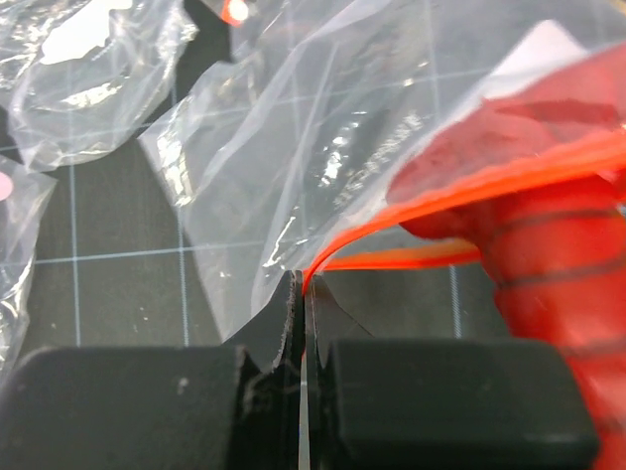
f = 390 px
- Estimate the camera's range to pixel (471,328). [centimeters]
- 26.7 cm.
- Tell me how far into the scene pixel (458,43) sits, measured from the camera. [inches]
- 10.9 in.
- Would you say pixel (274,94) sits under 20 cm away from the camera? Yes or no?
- No.
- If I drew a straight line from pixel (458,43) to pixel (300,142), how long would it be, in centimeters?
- 13.4 cm.
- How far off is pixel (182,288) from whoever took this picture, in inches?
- 12.4 in.
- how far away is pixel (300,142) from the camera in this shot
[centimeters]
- 29.9 cm.
